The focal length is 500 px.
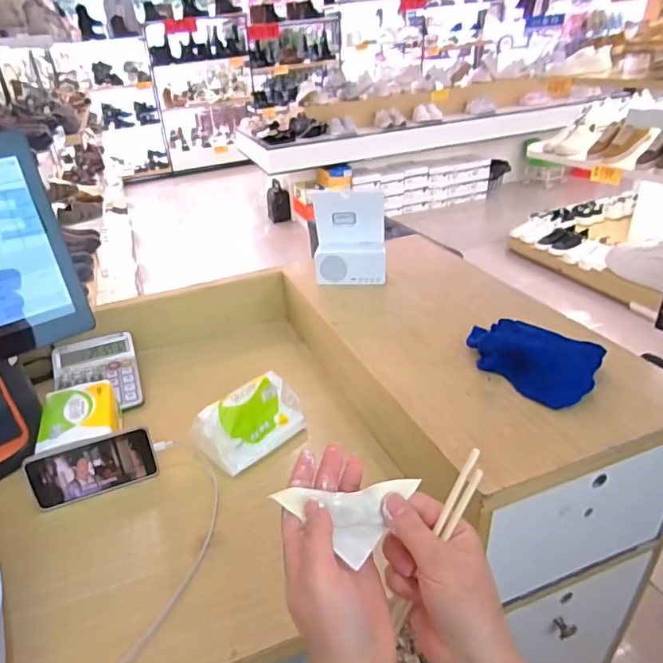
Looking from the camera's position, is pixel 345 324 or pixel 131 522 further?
pixel 345 324

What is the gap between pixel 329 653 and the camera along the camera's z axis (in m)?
0.296

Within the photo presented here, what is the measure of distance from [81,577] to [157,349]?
1.396ft

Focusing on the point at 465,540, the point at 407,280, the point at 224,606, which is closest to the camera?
the point at 465,540

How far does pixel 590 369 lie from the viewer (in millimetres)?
567

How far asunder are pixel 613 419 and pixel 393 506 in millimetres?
319

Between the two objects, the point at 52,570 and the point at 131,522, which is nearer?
the point at 52,570

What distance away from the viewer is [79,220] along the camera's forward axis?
2.251 meters

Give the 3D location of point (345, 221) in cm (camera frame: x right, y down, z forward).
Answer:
(2.0, -17.5, 81.1)

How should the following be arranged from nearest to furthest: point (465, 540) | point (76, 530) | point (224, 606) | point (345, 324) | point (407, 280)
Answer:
point (465, 540), point (224, 606), point (76, 530), point (345, 324), point (407, 280)

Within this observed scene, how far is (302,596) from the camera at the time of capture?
30.9 centimetres

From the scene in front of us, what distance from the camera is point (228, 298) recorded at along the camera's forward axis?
0.912 meters

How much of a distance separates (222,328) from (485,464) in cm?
56.4

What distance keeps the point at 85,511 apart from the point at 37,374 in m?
0.303

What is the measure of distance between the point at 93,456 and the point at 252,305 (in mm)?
420

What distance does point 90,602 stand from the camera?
49.1 cm

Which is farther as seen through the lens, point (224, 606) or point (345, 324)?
point (345, 324)

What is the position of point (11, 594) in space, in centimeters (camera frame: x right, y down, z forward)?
(-33.7, 27.7, 49.7)

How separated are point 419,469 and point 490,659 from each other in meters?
0.264

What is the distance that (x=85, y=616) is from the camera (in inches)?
18.87

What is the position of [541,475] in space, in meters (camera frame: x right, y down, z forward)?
(0.193, 0.134, 0.487)

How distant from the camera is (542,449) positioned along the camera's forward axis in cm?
51.2

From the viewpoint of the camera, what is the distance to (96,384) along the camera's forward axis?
678mm
